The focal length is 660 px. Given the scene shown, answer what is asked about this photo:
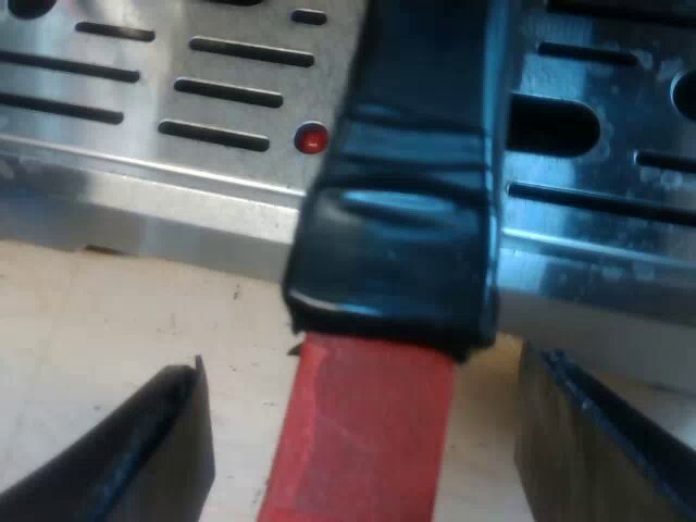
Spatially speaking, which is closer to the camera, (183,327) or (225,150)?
(225,150)

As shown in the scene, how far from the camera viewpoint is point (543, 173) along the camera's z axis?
0.191 meters

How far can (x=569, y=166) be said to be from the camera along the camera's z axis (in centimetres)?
19.1

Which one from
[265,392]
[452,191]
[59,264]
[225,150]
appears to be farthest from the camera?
[59,264]

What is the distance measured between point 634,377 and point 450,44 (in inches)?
6.16

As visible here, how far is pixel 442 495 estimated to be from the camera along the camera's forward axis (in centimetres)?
22.1

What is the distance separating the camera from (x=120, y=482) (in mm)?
80

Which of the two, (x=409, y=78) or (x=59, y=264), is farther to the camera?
(x=59, y=264)

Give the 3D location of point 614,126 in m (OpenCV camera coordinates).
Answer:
(0.074, -0.042, 0.193)

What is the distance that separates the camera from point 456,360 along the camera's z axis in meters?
0.081

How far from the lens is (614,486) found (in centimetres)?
8.3

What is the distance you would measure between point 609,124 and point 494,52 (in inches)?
4.70

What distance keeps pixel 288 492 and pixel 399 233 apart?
3.3 cm

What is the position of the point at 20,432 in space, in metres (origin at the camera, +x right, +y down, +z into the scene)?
(-0.122, 0.058, 0.242)

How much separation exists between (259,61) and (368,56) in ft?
0.437

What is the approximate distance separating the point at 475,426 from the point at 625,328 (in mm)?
64

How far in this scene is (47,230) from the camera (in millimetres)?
236

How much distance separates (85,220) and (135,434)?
0.149m

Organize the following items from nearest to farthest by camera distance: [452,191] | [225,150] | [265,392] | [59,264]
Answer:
[452,191]
[225,150]
[265,392]
[59,264]

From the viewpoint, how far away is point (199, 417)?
0.367ft

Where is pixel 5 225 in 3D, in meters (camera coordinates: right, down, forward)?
(-0.127, -0.017, 0.243)

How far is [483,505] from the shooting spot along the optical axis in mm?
218

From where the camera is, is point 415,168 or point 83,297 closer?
point 415,168
